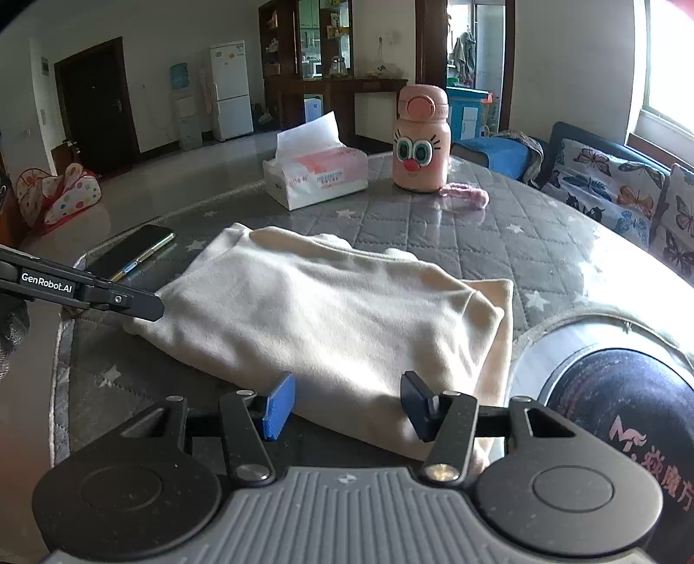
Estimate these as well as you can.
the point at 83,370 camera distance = 0.2m
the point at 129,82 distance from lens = 2.9m
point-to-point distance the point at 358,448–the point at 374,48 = 3.1m
